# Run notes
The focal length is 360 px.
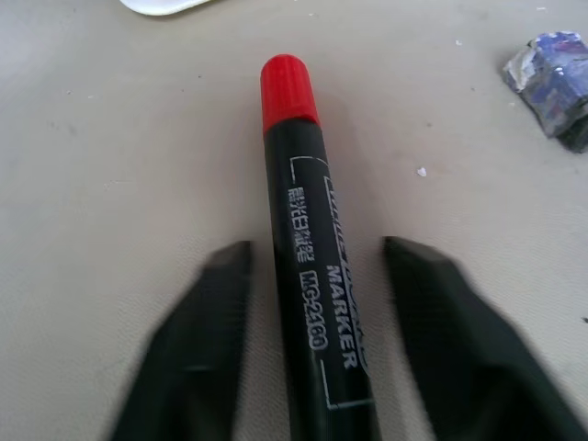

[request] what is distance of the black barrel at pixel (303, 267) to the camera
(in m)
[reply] 0.081 m
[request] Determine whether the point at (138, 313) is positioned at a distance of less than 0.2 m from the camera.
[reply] Yes
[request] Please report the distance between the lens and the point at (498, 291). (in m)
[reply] 0.099 m
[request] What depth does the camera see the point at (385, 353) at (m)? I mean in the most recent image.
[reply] 0.090 m
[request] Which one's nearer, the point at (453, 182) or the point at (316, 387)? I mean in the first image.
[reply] The point at (316, 387)
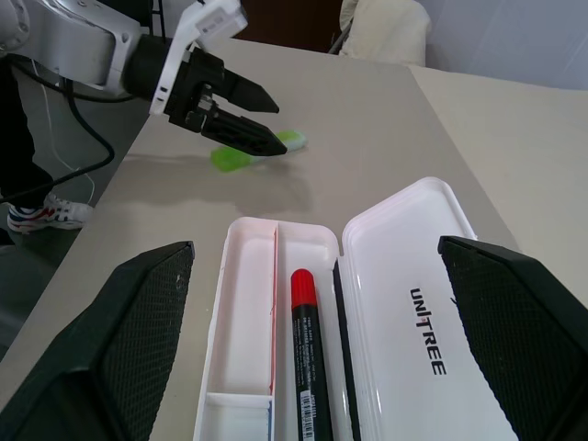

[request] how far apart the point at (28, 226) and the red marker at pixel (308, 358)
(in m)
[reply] 1.256 m
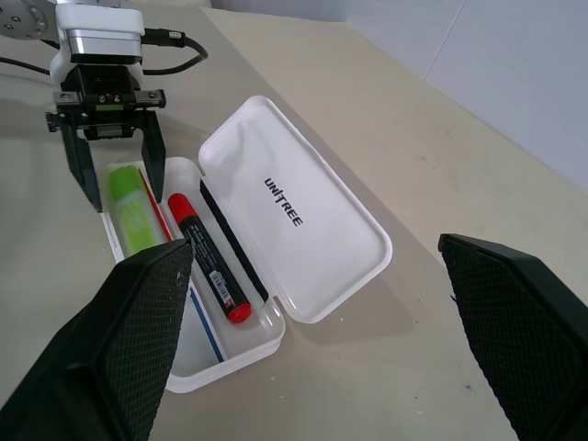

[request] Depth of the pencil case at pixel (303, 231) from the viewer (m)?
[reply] 0.280 m
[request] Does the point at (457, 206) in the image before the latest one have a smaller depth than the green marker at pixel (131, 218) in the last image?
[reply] Yes
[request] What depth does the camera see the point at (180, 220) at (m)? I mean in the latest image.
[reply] 0.292 m
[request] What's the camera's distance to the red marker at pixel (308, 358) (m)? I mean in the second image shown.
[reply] 0.215 m
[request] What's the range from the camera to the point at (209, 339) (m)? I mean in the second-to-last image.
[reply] 0.227 m
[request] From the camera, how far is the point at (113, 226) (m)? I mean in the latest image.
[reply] 0.283 m
